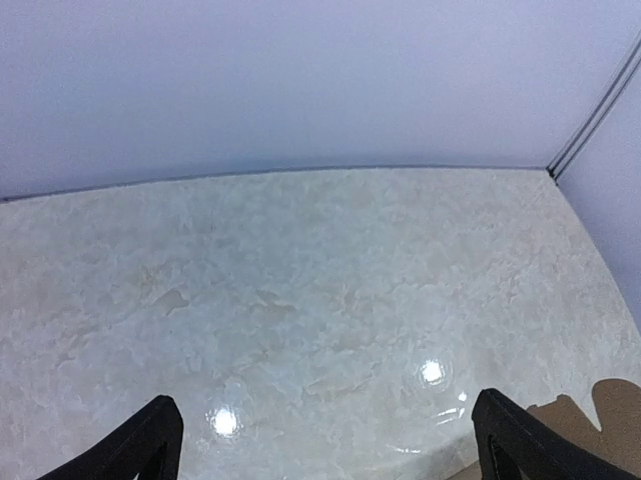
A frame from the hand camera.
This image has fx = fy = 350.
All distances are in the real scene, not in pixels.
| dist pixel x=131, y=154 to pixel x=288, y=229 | 25 cm |
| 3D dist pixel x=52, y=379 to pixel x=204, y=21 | 43 cm |
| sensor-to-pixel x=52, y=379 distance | 29 cm |
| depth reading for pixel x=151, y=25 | 31 cm |
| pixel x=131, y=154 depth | 44 cm |
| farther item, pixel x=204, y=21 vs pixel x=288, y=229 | Pixel x=288, y=229 |
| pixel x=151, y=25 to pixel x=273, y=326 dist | 37 cm |
